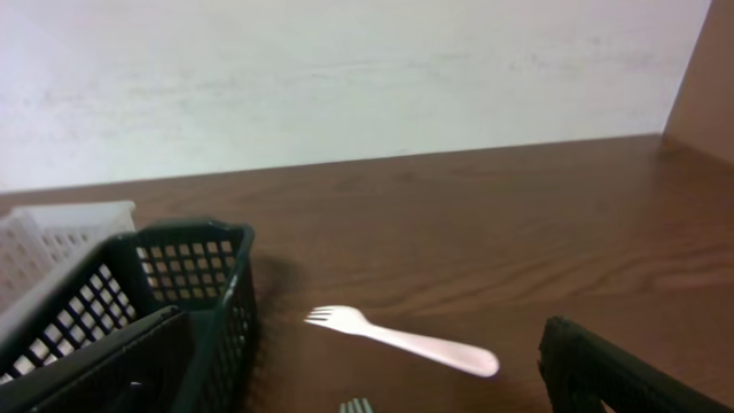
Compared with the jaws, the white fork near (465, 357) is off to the right.
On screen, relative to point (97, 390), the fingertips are higher.
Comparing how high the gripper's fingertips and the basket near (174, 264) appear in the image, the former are lower.
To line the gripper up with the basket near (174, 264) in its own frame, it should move 16.8 cm to the left and 11.2 cm down.
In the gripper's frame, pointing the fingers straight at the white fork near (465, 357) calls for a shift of 7.6 cm to the right and 15.2 cm down.
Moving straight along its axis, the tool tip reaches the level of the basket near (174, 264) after 20.2 cm.
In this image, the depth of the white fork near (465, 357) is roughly 28.2 cm.
